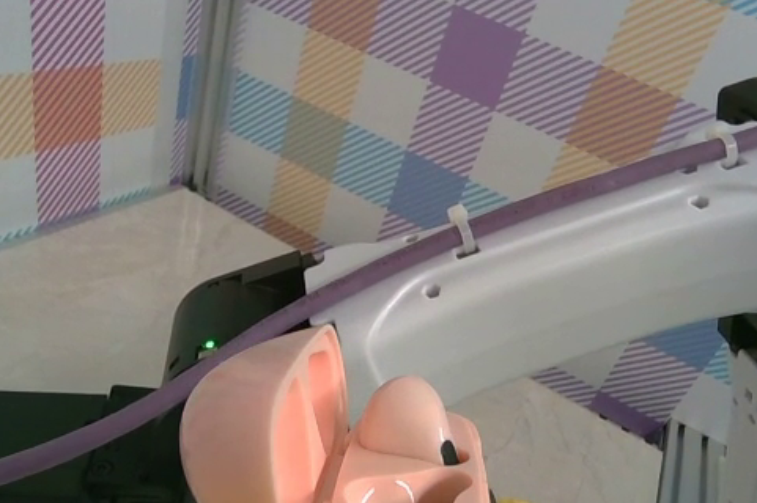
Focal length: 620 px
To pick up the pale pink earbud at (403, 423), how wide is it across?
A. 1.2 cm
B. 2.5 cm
A.
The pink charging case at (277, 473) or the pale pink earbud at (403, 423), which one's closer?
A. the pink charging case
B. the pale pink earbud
A.
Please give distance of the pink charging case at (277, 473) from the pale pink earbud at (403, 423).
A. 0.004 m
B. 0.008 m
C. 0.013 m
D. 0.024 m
D.
